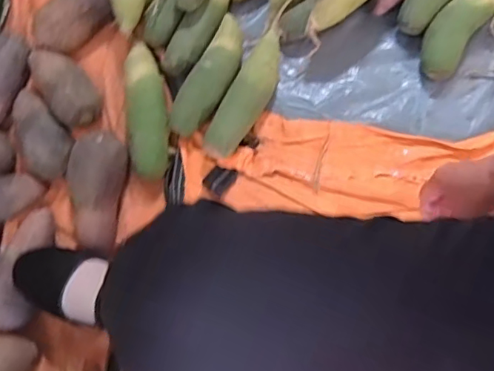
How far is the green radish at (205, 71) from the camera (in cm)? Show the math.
Endpoints: (238, 24), (173, 132)
Actual size ~ 18.2 cm
Apparent size = sqrt((238 - 173)**2 + (132 - 24)**2) = 126 px
Focal length ~ 530 px
Distance from the camera = focal length * actual size / apparent size = 530 * 18.2 / 126 = 76.6 cm
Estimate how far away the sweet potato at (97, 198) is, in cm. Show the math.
Endpoints: (104, 131), (82, 247)
Actual size ~ 16.0 cm
Apparent size = sqrt((104 - 82)**2 + (247 - 131)**2) = 118 px
Distance from the camera = focal length * actual size / apparent size = 530 * 16.0 / 118 = 71.9 cm
